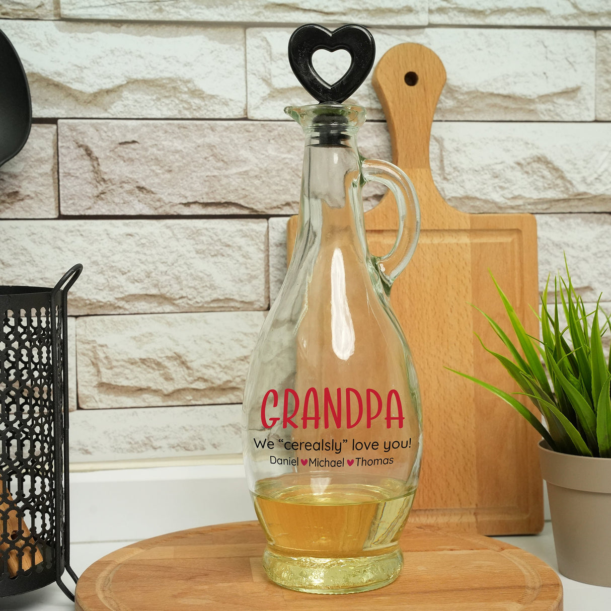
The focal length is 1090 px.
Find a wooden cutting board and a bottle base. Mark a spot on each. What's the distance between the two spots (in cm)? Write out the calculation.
Wooden cutting board: pixel (445, 321), depth ≈ 74.4 cm
Bottle base: pixel (333, 571), depth ≈ 57.3 cm
Difference in the image plane ≈ 15.3 cm
Depth difference = 74.4 − 57.3 = 17.1 cm
Total distance = √(difference in the image plane² + depth difference²) = √(15.3² + 17.1²) = 22.9 cm
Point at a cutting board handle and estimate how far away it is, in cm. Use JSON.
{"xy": [411, 120], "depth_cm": 74.8}
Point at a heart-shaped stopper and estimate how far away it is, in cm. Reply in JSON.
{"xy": [331, 44], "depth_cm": 58.7}
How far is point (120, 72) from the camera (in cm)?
74.0
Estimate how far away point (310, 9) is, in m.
0.753
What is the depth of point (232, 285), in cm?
75.5
